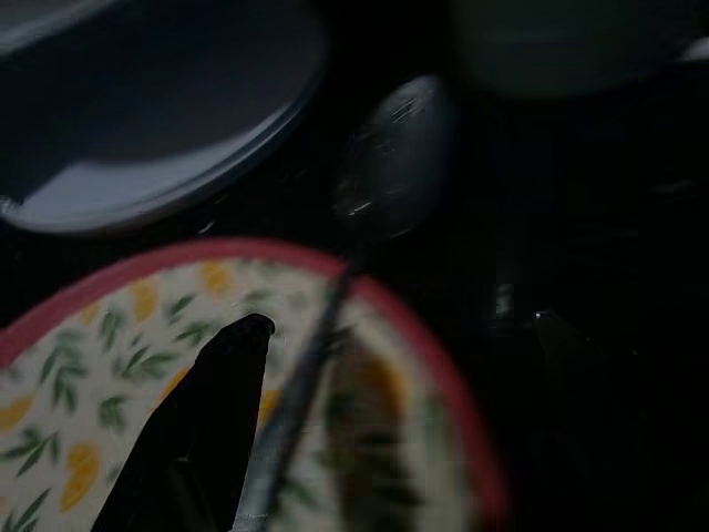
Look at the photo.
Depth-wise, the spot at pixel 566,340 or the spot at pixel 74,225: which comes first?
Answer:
That's the spot at pixel 566,340.
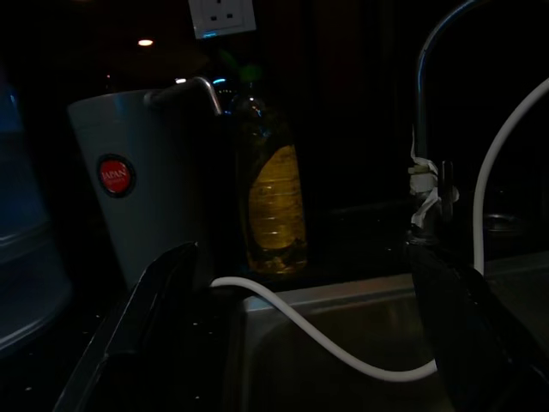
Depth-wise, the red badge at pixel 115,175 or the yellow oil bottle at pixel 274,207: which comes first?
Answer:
That's the red badge.
